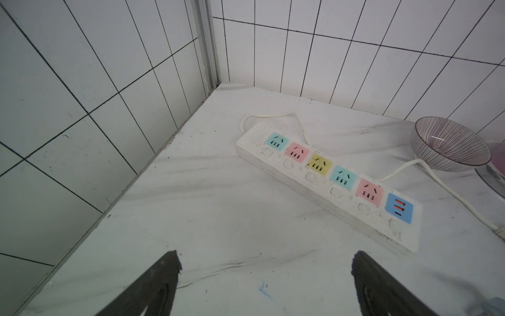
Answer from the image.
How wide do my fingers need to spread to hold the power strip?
7.7 cm

